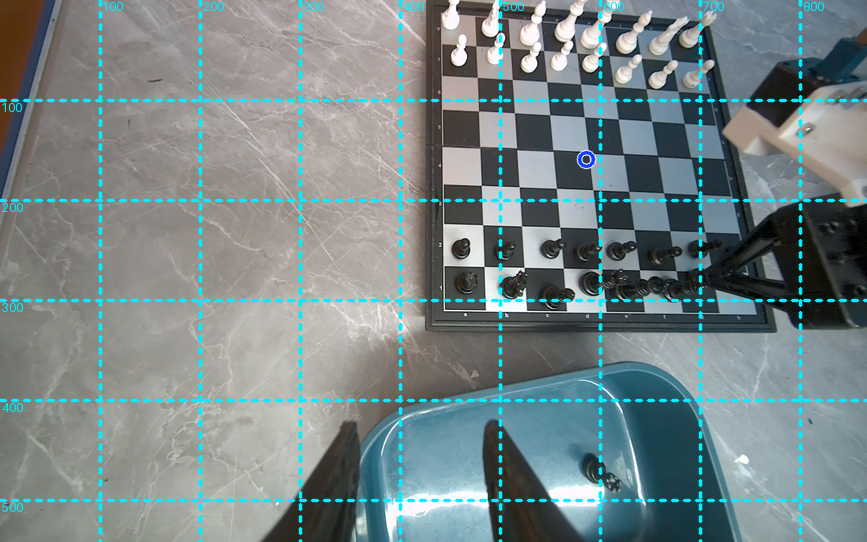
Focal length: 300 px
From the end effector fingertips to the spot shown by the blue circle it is 29.3 centimetres.
